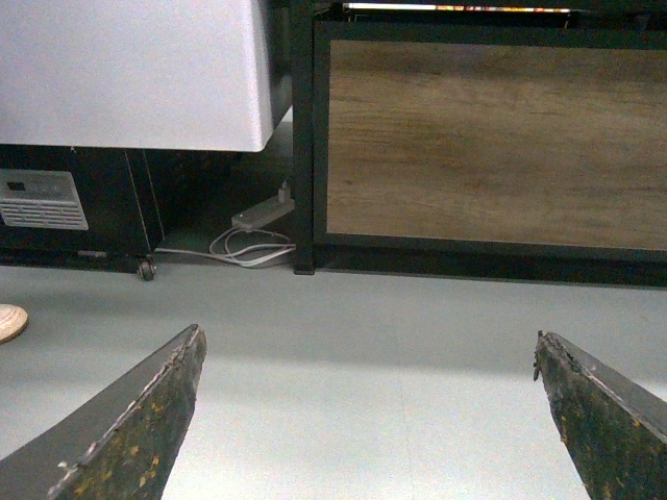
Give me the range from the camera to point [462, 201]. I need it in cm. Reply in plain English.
Maybe 92.6 centimeters.
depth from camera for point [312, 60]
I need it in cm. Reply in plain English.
It's 79.0 centimeters away.
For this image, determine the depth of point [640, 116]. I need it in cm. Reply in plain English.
80.6 centimeters or so.
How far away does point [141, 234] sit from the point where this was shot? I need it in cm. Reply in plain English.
Depth: 99.7 centimeters.
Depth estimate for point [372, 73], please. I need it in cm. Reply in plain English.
The depth is 79.7 centimeters.
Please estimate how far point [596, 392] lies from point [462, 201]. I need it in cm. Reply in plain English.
Just about 89.2 centimeters.
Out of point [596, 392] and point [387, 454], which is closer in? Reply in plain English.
I'd say point [596, 392].
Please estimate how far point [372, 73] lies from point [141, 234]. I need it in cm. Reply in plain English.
Estimated: 64.7 centimeters.
